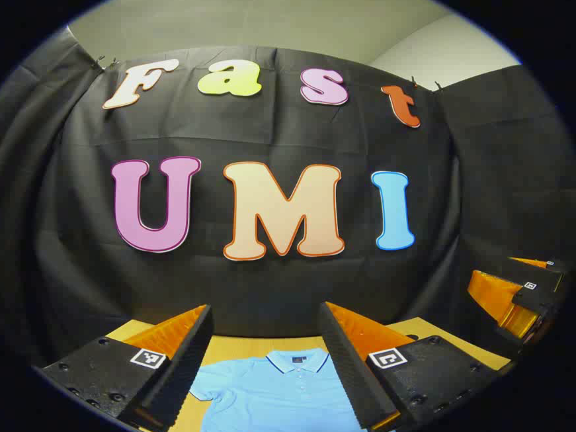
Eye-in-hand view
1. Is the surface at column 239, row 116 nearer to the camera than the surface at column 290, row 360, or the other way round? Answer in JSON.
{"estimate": "surface at column 290, row 360"}
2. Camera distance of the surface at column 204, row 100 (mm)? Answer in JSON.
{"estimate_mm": 589}
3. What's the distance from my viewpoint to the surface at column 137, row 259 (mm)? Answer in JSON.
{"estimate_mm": 498}
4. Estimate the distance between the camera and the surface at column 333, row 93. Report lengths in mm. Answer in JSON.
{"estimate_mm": 682}
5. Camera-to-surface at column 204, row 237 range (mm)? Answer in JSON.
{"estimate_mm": 532}
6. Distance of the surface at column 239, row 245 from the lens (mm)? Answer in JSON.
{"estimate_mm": 542}
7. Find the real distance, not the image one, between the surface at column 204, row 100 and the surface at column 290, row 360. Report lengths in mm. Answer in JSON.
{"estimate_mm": 941}
